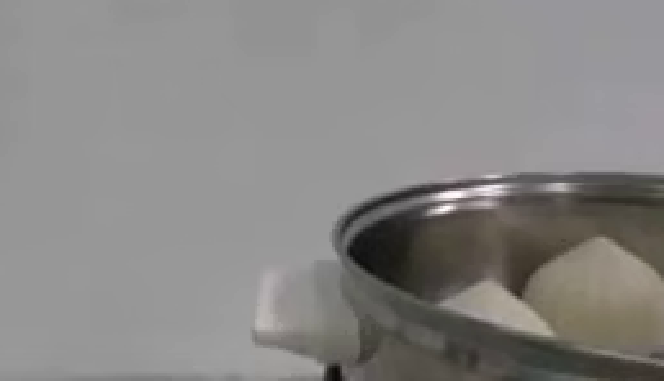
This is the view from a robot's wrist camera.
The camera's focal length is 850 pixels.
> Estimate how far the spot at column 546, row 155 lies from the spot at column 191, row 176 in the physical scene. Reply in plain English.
The 3D distance between the spot at column 191, row 176 and the spot at column 546, row 155 comes to 11 in.
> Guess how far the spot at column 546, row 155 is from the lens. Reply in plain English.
The z-distance from the camera to the spot at column 546, row 155 is 28 in.
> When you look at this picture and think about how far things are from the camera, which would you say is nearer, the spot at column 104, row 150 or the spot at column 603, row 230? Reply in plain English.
Between the spot at column 104, row 150 and the spot at column 603, row 230, the one that comes first in depth is the spot at column 603, row 230.
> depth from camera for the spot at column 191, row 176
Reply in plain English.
The distance from the camera to the spot at column 191, row 176 is 27 in.
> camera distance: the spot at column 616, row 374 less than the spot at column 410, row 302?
Yes
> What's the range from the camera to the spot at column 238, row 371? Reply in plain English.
Measured from the camera, the spot at column 238, row 371 is 29 in away.
